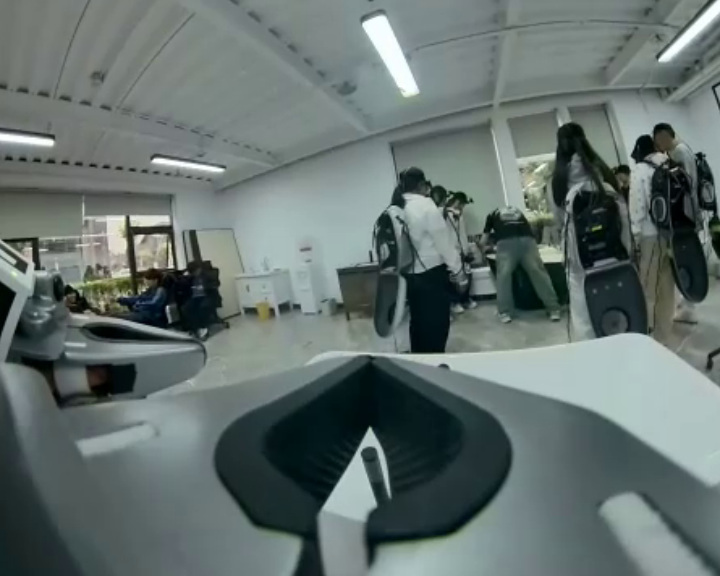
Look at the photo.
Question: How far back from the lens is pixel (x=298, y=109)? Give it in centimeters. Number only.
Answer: 241.6

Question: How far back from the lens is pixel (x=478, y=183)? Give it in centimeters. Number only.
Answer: 293.0

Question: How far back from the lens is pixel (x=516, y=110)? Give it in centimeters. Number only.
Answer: 237.3

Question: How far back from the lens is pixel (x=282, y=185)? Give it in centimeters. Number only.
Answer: 386.7

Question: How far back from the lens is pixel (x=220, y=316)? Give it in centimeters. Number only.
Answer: 418.1

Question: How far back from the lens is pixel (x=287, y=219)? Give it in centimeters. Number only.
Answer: 398.2

